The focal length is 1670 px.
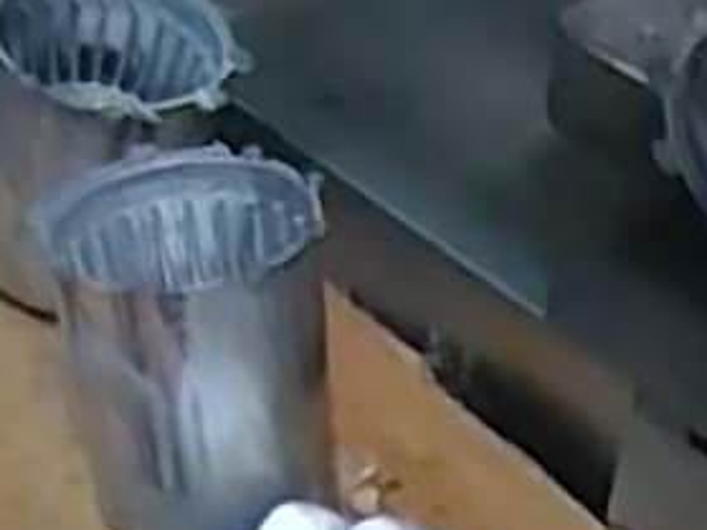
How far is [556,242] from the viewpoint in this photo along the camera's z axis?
60.2cm

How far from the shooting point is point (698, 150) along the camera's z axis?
54.2 cm

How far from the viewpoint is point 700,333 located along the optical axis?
1.804ft

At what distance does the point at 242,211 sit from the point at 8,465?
129 mm

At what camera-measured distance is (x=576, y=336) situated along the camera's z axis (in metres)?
0.587

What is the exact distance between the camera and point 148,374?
0.530 m

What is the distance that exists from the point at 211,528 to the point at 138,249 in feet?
0.360

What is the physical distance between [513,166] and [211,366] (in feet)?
0.608

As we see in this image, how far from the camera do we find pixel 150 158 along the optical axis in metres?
0.582

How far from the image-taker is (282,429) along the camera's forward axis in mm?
569

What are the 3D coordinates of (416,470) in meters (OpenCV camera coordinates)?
(0.023, 0.076, 0.624)

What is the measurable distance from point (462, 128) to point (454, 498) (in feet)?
0.538

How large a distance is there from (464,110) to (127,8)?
144 mm

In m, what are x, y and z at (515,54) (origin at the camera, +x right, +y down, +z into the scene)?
(0.065, -0.085, 0.686)

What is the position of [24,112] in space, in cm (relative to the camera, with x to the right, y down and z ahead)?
(-12.1, -5.6, 61.1)

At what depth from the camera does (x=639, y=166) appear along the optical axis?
22.46 inches

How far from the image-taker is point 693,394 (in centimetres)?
54.9
